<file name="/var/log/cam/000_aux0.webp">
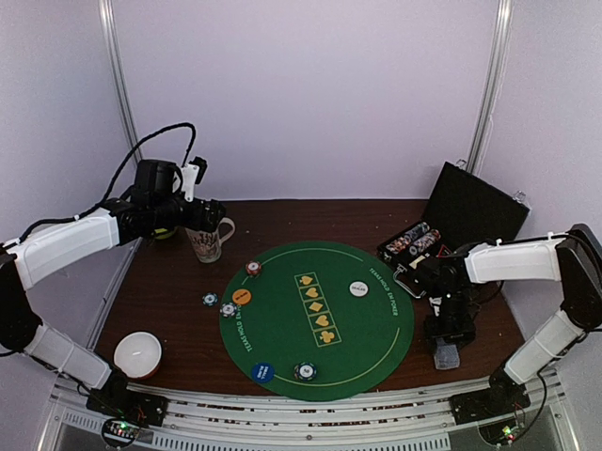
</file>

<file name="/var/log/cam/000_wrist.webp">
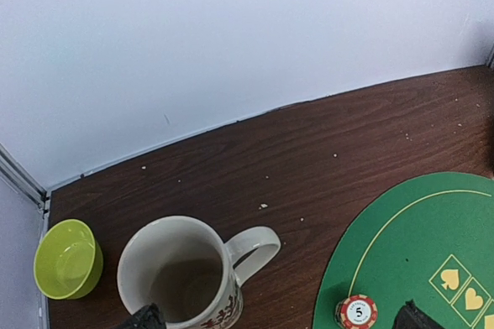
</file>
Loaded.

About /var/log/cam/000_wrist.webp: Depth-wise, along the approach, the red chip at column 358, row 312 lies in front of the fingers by 122 millimetres.
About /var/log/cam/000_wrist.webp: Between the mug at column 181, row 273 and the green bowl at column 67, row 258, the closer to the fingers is the mug.
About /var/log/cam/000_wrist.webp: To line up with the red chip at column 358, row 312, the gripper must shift right.
